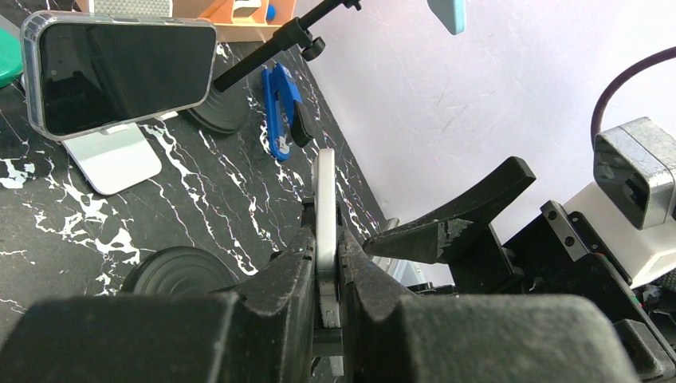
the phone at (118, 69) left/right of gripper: left
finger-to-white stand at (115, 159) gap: 24 centimeters
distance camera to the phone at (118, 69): 23 centimeters
